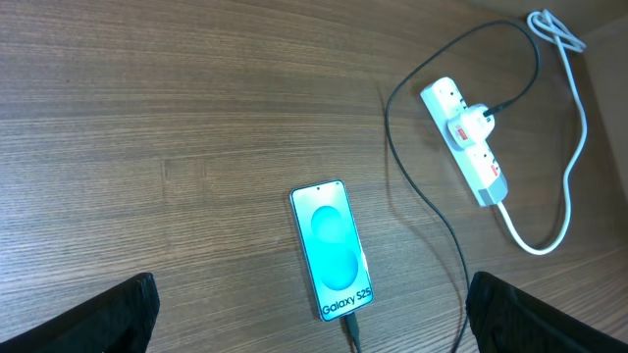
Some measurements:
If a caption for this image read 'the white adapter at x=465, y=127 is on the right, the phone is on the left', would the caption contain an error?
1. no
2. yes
1. no
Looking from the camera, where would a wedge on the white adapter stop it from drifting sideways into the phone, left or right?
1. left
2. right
1. left
